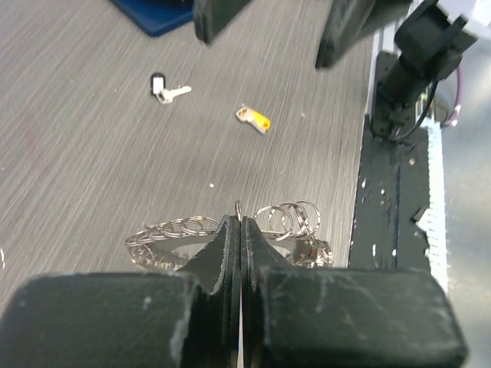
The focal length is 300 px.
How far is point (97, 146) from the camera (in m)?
0.39
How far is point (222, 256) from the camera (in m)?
0.09
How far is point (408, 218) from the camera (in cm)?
40.2
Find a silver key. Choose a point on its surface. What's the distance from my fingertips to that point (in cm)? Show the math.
Where the fingertips would meet: at (239, 222), depth ≈ 14.9 cm
Silver key: at (166, 96), depth ≈ 43.7 cm
Forward = object depth − fingertip depth = 43.7 − 14.9 = 28.8 cm
Right of the fingertips ≈ -11.3 cm
Down from the fingertips ≈ -14.8 cm
Straight-line distance = √(forward² + right² + down²) = √(28.8² + (-11.3)² + (-14.8)²) = 34.3 cm
